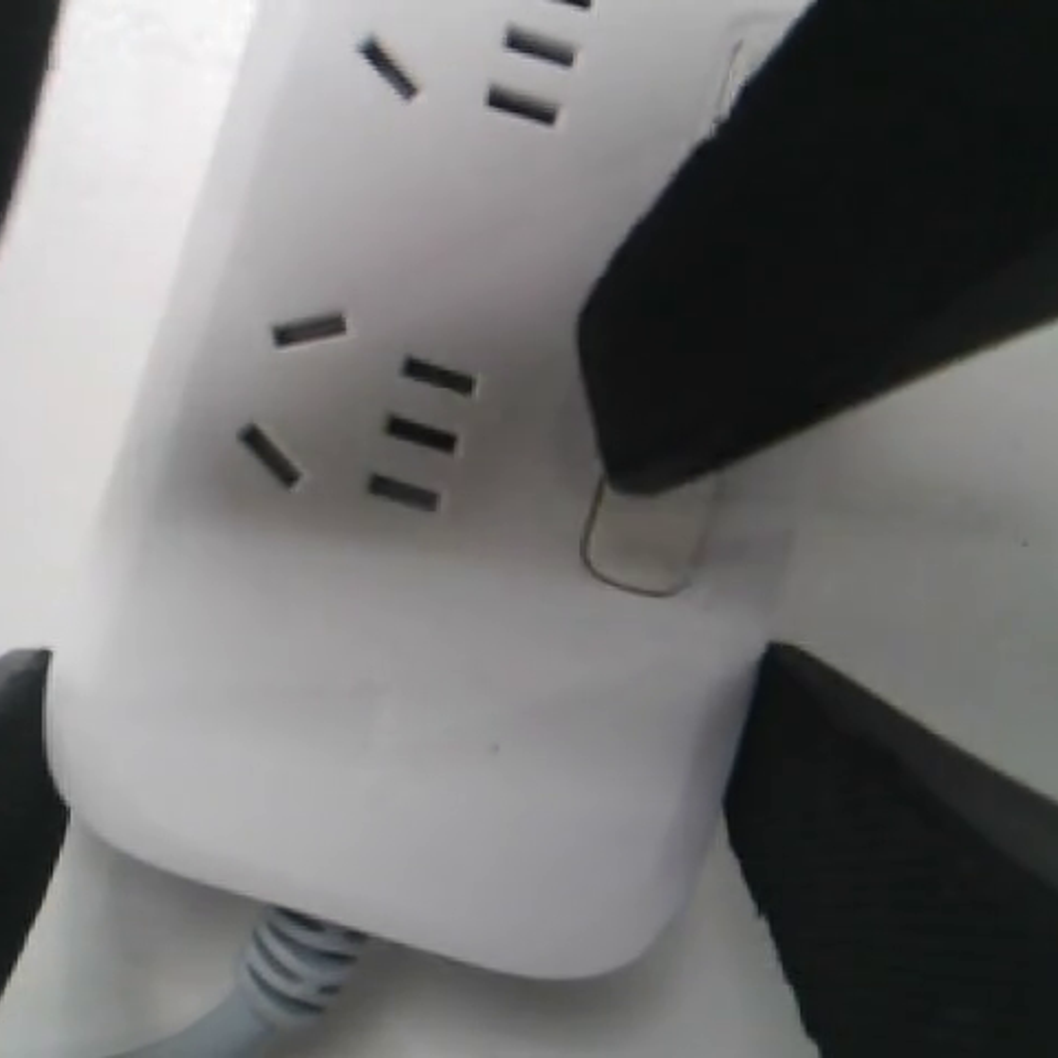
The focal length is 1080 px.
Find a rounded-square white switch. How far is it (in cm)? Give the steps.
Location: (642, 541)
Opposite edges: (583, 536), (708, 536)
Size in pixels = 708 - 583 = 125 px
Physical size: about 1.3 cm
Depth = focal length * physical size / size in pixels = 1080 * 1.3 / 125 = 11.2 cm
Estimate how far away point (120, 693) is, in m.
0.105
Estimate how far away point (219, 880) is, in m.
0.109
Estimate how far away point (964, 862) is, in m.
0.079
